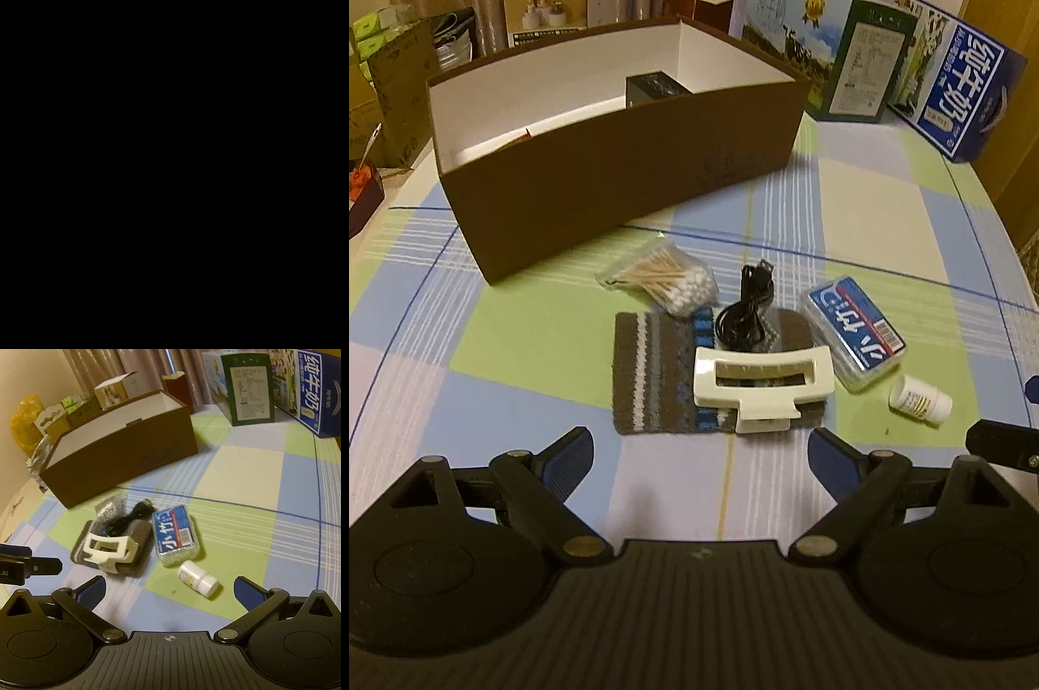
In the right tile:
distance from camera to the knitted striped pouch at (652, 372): 10.0 inches.
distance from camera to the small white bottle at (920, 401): 9.9 inches.
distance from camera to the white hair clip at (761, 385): 9.6 inches.
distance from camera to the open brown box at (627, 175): 11.6 inches.
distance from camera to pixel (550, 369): 10.6 inches.
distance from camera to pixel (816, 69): 16.5 inches.
